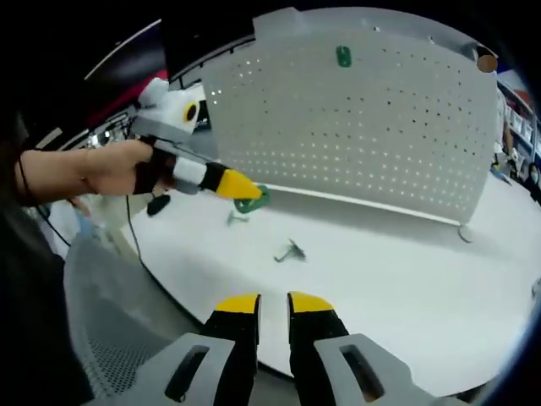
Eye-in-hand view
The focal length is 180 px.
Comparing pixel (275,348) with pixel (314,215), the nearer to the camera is pixel (275,348).
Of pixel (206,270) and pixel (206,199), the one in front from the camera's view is pixel (206,270).
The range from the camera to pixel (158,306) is 23.7 cm.
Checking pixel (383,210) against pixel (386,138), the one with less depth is pixel (386,138).
